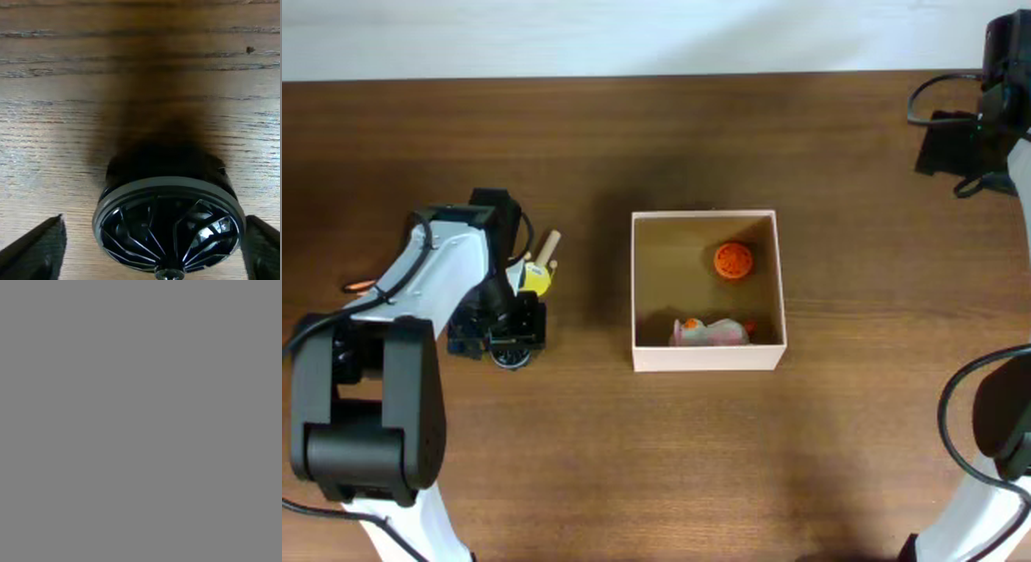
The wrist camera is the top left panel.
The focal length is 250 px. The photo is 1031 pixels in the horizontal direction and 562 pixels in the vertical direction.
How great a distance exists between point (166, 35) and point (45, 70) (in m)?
0.04

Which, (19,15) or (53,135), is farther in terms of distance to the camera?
(53,135)

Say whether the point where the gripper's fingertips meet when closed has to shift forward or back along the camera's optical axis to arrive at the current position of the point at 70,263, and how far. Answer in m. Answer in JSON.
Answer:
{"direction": "forward", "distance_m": 0.051}

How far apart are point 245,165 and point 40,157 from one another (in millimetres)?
80

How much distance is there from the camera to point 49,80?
0.08 m

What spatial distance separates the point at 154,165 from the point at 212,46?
1.58 inches

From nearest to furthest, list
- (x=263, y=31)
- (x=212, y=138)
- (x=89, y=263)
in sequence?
(x=263, y=31)
(x=212, y=138)
(x=89, y=263)

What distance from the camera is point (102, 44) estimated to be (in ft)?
0.24

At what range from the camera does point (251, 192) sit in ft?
0.34

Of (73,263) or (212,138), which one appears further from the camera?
(73,263)

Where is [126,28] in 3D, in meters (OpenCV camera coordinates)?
(-0.004, -0.031, 0.070)

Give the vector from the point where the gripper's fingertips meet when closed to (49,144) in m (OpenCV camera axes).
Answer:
(-0.039, -0.032, 0.002)

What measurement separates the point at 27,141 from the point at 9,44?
0.04 metres

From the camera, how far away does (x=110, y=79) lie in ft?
0.26

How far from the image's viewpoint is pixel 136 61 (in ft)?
0.25

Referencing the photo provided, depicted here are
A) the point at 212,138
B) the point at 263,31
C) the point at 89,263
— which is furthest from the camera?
the point at 89,263

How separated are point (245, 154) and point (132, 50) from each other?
0.06 m

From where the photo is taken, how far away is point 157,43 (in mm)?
72

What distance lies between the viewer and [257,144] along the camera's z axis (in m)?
0.09

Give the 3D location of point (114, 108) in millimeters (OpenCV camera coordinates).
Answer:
(-8, -11, 85)

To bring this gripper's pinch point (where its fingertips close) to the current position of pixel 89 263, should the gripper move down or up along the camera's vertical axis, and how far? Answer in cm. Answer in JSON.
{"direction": "down", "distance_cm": 3.6}

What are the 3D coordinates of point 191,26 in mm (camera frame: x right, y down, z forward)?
(14, -31, 69)

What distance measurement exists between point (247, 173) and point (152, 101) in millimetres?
48

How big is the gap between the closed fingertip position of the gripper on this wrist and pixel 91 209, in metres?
0.04

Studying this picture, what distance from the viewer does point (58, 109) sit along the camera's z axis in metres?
0.09

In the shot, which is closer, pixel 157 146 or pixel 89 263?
pixel 157 146

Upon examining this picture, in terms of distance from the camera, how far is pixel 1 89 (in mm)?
85
